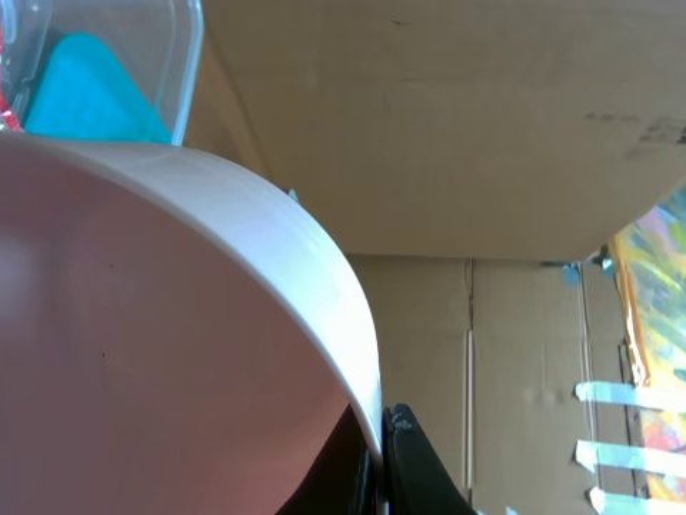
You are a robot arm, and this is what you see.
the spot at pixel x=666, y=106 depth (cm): 61.6
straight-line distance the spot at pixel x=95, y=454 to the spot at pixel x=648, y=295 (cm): 124.9
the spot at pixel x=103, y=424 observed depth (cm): 13.8
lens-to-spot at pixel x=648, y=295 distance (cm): 107.8
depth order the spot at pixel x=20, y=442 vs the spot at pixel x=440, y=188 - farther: spot at pixel x=440, y=188
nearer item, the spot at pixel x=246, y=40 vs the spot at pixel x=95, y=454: spot at pixel x=95, y=454
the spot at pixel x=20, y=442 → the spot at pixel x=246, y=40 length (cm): 56.3
